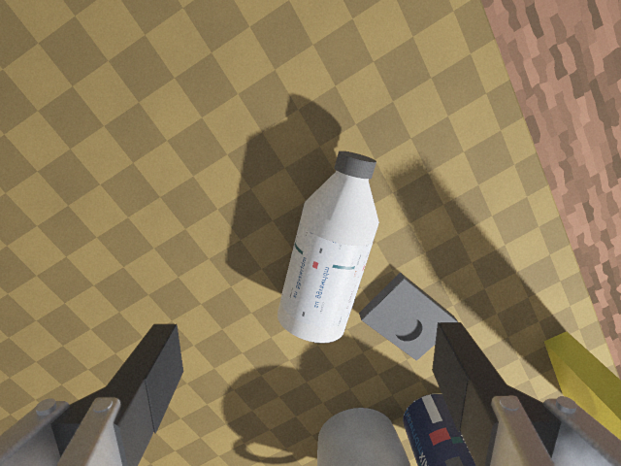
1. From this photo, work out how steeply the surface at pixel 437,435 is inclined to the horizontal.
90 deg
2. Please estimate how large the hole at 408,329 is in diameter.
1.1 inches
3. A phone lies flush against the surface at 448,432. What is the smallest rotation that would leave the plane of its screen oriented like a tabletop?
90 deg
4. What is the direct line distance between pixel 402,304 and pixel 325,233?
5.1 inches
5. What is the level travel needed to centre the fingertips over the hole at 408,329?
6.9 inches
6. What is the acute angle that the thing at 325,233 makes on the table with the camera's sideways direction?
76 deg
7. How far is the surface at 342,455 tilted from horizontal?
87 deg
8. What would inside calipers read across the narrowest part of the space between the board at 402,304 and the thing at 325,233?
0.9 inches
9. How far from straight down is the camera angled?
22 deg
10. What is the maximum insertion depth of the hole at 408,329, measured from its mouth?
0.2 inches
